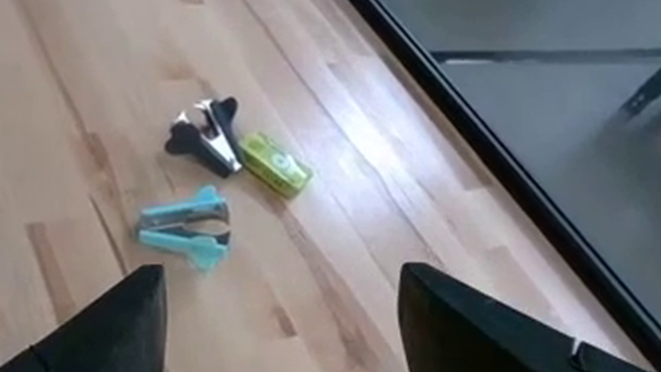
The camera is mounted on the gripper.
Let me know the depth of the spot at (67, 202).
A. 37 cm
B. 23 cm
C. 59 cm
A.
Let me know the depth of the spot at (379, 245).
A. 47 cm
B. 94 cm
A.
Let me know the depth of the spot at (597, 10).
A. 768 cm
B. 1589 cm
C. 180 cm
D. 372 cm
D.
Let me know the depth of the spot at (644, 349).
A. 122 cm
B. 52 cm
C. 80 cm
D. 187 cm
B.
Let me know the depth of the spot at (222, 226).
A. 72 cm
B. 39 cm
B.
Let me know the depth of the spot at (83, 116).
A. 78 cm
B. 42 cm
B.
